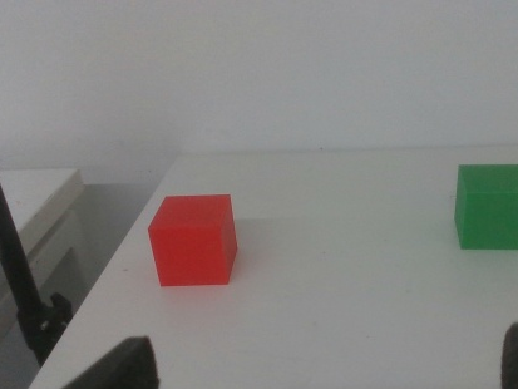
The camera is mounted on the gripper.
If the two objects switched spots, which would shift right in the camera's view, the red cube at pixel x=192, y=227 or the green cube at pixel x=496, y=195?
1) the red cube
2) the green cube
1
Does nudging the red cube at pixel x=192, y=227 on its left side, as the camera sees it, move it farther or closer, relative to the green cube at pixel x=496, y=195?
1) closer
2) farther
1
